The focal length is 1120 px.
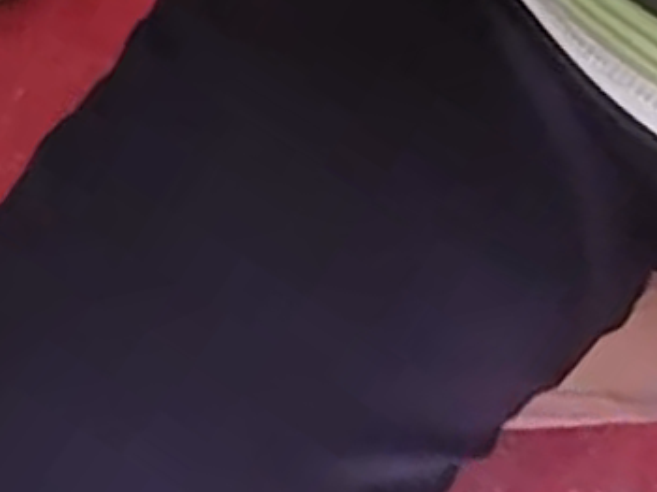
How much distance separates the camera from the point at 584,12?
31.3 cm

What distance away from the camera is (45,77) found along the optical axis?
68.9cm

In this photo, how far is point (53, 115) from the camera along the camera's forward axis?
0.692 m

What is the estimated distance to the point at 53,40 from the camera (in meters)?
0.695

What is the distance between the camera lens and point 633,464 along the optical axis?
66.4 cm

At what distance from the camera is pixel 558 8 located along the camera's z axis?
1.039 feet
